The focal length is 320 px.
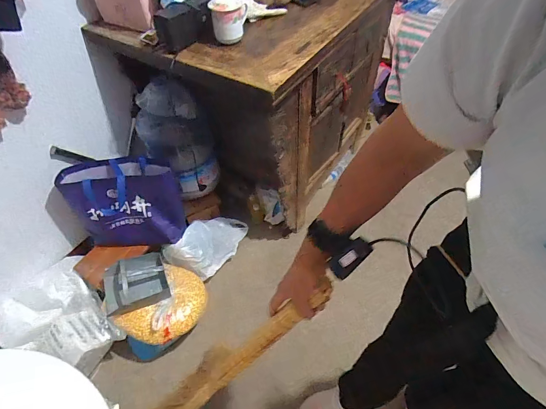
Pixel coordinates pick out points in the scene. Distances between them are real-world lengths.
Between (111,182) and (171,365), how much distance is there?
0.66 metres

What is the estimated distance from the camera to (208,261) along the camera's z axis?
1.20 metres

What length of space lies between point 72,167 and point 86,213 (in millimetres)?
157

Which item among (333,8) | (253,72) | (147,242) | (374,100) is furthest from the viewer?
(374,100)

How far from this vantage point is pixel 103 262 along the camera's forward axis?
1123 millimetres

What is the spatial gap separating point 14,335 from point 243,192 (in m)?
0.95

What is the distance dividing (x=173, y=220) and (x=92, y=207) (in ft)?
0.84

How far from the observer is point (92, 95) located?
1021 millimetres

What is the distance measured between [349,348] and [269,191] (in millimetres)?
687

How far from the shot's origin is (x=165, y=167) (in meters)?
1.08

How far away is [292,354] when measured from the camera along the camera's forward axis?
42.99 inches

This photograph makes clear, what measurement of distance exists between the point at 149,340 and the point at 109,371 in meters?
0.23

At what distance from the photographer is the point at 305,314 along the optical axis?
53.5cm

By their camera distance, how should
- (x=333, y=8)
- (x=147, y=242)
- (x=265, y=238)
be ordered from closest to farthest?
(x=333, y=8)
(x=147, y=242)
(x=265, y=238)

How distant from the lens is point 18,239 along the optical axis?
106.9 cm

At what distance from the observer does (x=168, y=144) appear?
1.08m

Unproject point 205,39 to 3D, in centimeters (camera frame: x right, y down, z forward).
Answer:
(-19.1, -47.0, 90.0)

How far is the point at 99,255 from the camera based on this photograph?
1118mm

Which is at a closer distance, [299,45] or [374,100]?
[299,45]

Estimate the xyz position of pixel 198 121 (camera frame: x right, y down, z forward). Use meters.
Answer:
(-0.255, -0.286, 1.088)

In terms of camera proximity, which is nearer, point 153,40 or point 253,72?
point 253,72

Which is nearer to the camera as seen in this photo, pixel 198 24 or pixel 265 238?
pixel 198 24

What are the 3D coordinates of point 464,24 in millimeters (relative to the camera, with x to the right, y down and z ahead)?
(137, -130, 228)
